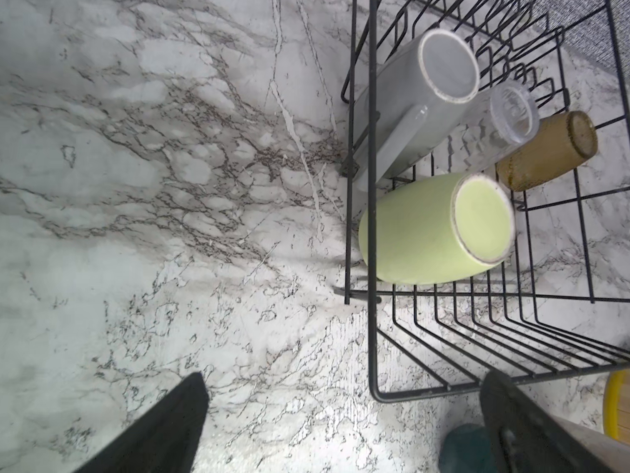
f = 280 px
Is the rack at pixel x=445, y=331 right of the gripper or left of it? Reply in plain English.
Measured against the claw, the rack at pixel x=445, y=331 lies right.
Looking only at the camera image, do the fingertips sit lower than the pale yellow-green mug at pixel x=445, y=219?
Yes.
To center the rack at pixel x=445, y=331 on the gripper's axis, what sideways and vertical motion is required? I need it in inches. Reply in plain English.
To center the rack at pixel x=445, y=331 on the tool axis, the gripper moves 4.6 in to the right and 5.8 in down.
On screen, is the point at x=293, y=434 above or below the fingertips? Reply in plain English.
The point at x=293, y=434 appears below the fingertips in the picture.
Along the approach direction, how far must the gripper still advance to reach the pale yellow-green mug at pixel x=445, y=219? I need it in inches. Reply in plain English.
Ignoring sideways offset, the pale yellow-green mug at pixel x=445, y=219 is ahead of the fingertips along the approach axis by 3.8 in.
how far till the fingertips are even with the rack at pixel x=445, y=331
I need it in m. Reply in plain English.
The rack at pixel x=445, y=331 lies ahead of the gripper tips, along the gripper axis, by 0.166 m.
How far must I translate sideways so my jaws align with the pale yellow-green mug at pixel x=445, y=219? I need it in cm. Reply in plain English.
With respect to the gripper tips, the lateral displacement of the pale yellow-green mug at pixel x=445, y=219 is 6.6 cm to the right.
